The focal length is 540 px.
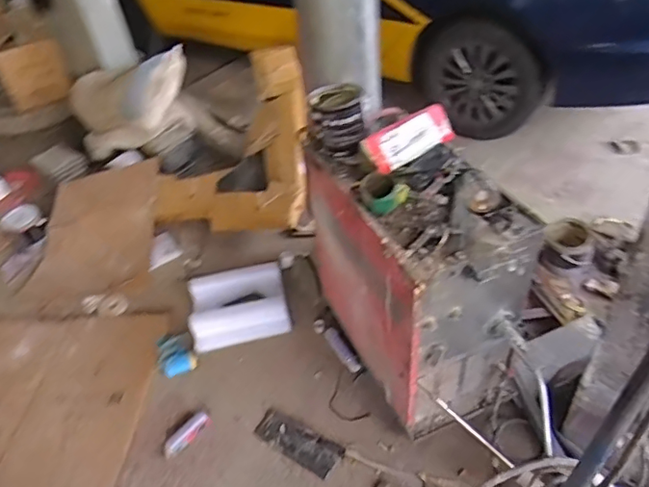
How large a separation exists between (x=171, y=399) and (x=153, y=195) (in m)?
1.027

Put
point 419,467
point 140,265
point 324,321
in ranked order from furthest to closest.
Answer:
point 140,265 → point 324,321 → point 419,467

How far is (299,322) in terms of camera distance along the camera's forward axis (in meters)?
1.929

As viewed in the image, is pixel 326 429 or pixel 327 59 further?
pixel 326 429

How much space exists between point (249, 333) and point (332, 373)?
34.0 cm

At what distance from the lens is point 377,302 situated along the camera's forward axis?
138.0cm

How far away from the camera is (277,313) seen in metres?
1.946

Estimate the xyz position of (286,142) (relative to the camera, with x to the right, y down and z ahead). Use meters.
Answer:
(-0.166, -0.439, 2.351)

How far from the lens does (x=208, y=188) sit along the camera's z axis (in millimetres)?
2401

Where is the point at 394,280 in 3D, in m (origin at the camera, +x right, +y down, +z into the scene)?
(0.156, 0.083, 1.207)

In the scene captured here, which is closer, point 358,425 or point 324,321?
point 358,425

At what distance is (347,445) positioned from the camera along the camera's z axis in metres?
1.609

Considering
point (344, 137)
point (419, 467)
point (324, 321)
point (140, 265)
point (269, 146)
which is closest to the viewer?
point (344, 137)

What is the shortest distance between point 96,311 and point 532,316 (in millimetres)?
1653

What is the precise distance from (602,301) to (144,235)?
1.813 metres

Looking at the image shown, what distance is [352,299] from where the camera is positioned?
1544 mm

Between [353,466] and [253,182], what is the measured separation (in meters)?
1.333

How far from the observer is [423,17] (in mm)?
2440

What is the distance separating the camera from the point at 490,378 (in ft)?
5.086

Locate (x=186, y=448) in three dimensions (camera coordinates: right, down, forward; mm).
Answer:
(-422, 628, 1646)

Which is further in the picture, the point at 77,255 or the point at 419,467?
the point at 77,255

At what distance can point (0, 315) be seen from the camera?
6.957ft

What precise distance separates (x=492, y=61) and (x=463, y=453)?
5.719ft
